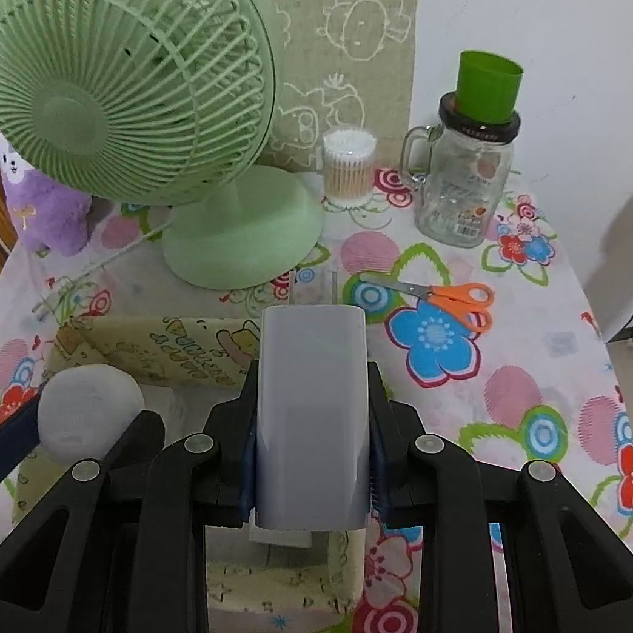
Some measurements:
> If a depth cutoff kept only the closer of the cotton-swab jar and the grey charger block seen at (313, 410), would the cotton-swab jar be kept?
No
> Suppose a radar at the camera lens pinged once. Would the echo off the cotton-swab jar arrive before the echo off the grey charger block seen at (313, 410)?
No
